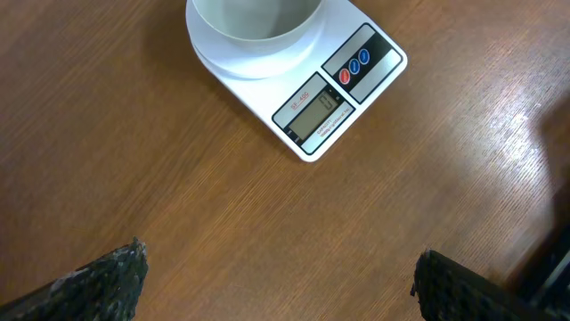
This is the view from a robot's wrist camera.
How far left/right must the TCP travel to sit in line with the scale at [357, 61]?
right 7.4cm
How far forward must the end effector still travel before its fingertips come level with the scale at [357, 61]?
23.9cm
